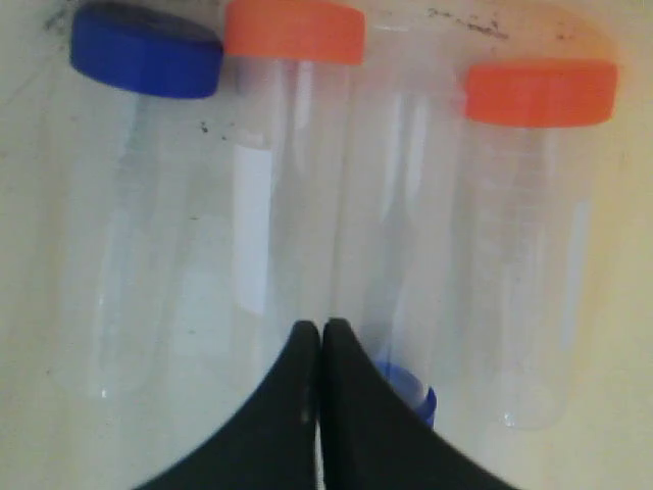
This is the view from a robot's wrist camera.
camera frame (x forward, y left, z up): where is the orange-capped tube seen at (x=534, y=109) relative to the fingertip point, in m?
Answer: (0.000, -0.050, 0.059)
